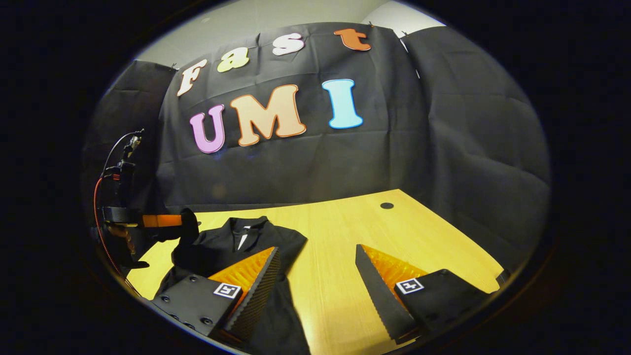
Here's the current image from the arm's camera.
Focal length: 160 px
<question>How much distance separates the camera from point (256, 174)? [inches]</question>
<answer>about 32.4 in</answer>
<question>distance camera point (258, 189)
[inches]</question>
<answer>about 33.5 in</answer>
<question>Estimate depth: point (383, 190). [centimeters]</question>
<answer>about 77.8 cm</answer>
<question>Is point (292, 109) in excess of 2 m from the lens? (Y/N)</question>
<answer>N</answer>
